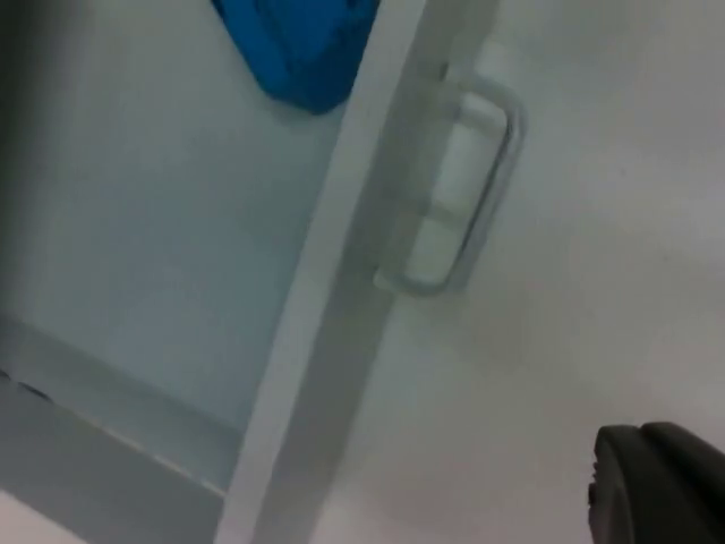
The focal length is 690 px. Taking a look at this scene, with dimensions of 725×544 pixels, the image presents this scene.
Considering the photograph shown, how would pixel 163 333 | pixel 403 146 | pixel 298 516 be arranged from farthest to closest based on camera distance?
pixel 163 333 > pixel 298 516 > pixel 403 146

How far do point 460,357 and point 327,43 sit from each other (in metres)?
0.120

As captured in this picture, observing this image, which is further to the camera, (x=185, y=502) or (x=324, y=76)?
(x=185, y=502)

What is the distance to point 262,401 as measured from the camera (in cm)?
20.8

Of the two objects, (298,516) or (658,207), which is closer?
(658,207)

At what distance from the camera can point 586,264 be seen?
0.235 metres

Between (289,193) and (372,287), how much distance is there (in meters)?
0.058

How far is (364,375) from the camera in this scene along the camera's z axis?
266 mm

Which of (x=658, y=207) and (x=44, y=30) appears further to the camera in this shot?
(x=44, y=30)

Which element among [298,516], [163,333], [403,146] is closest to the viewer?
[403,146]

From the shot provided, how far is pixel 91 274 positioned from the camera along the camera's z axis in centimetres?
30.1

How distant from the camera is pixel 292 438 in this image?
21.6cm

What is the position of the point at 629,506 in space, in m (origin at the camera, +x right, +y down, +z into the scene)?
(0.035, 0.030, 0.094)

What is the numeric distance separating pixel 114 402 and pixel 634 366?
21.5 cm

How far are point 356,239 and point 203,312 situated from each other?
0.107 meters

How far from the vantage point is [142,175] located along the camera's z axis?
28.8cm

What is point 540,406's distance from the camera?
24.5cm

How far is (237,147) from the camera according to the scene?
27.5 centimetres

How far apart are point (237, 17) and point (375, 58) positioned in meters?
0.053

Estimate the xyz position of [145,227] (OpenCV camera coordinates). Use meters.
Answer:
(-0.092, -0.024, 0.291)

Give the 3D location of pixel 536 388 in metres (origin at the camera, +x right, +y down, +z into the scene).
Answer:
(0.060, 0.036, 0.245)

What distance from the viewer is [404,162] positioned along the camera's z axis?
0.716 feet

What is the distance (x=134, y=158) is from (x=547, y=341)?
0.592 feet
